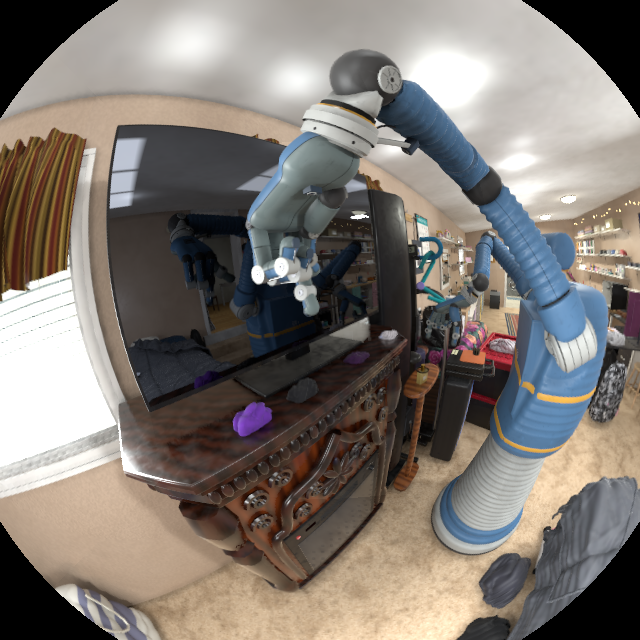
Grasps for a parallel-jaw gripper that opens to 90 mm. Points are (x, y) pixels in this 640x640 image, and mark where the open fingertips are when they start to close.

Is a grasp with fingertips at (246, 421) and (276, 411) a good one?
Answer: No

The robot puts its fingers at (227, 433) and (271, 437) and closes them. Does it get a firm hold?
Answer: No

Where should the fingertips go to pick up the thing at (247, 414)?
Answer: [[231, 421], [274, 419]]

